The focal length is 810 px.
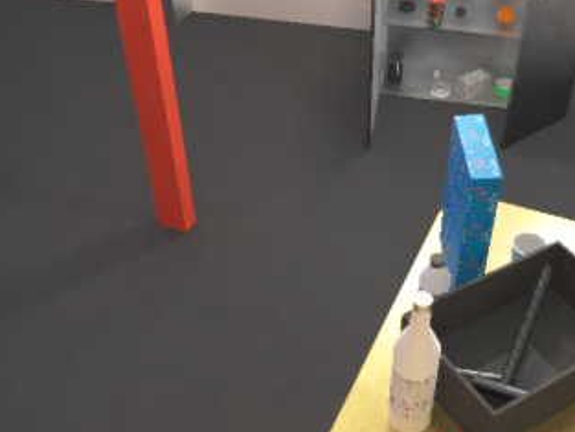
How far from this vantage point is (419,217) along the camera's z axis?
109.60 inches

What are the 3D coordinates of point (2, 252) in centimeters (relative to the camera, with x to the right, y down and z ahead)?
(-89.1, 12.3, 272.1)

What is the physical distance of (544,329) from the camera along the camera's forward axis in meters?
1.52

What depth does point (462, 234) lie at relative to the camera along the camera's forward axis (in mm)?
1476

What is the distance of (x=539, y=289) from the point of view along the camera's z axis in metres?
1.48

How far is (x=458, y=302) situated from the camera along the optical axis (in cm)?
147.4

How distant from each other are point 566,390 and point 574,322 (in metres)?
0.23

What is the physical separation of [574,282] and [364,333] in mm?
954

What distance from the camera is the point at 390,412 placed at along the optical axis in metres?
1.36

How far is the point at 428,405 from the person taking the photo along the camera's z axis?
4.349ft

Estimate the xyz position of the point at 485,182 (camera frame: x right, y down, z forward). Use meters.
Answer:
(0.346, -0.059, 1.391)

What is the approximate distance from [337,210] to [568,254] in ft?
4.47

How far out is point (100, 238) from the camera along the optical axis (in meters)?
2.76

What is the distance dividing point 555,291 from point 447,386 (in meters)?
0.39

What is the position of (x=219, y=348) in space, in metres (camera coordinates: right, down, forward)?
(-0.194, 0.385, 2.381)

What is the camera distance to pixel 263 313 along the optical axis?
2.48 meters
